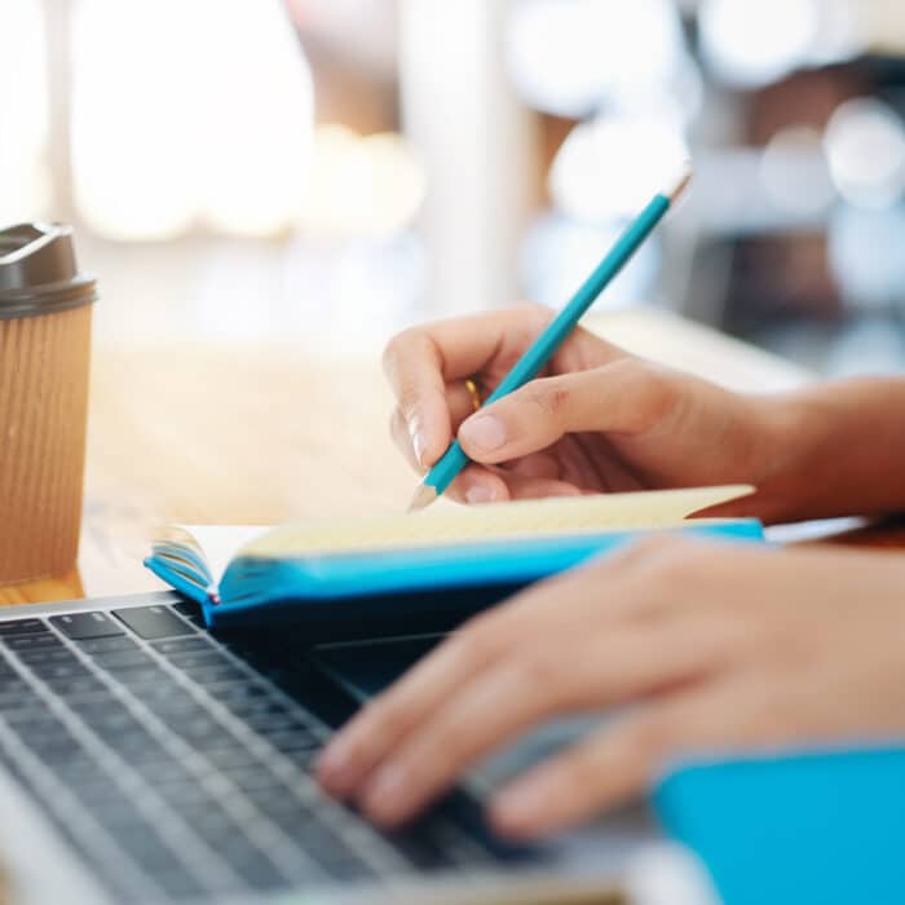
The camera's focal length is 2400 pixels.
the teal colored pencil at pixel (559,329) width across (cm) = 0.8
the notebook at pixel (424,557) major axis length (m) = 0.173
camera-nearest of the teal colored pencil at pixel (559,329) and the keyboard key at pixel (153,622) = keyboard key
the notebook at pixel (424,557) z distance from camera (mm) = 666
